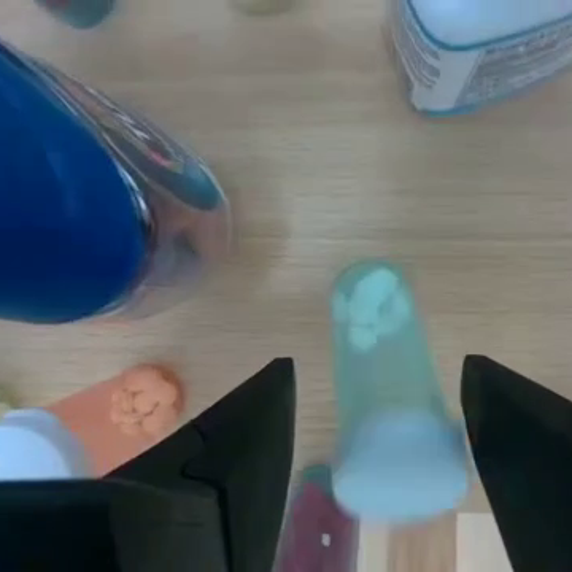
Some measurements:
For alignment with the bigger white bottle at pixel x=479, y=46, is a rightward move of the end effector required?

Yes.

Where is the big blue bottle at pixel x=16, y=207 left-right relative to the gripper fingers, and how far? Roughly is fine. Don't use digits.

Fifty-four millimetres left.

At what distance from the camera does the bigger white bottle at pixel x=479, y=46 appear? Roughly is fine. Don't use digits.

Ninety-two millimetres.

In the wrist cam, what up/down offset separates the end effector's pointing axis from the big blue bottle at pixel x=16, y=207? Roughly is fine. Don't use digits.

Forty-two millimetres up.

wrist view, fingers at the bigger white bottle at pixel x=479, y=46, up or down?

Up.

